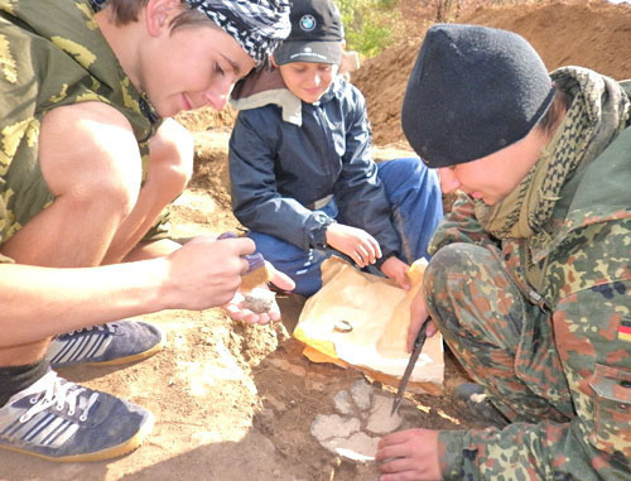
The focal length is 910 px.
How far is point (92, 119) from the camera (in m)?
1.385
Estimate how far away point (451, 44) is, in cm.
137.7
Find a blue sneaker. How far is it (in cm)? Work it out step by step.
Location: (106, 345)
Edge pixels: (47, 352), (163, 336)
Size in the image = √((163 - 47)² + (352 - 336)²) = 117 px
Real size ≈ 21.6 cm
Distance from the camera = focal length · real size / size in the image = 910 · 21.6 / 117 = 168.0 cm
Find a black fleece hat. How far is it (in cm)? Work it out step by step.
Location: (472, 94)
Edge pixels: (408, 139), (534, 51)
Size in the image = √((534 - 408)² + (139 - 51)²) = 154 px
Real size ≈ 23.3 cm
Distance from the camera = focal length · real size / size in the image = 910 · 23.3 / 154 = 137.7 cm
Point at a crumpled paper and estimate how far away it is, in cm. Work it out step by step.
Location: (367, 326)
Edge pixels: (317, 292), (443, 378)
Size in the image = √((443 - 317)² + (378 - 292)²) = 153 px
Real size ≈ 33.0 cm
Distance from the camera = focal length · real size / size in the image = 910 · 33.0 / 153 = 196.3 cm
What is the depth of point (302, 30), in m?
1.934
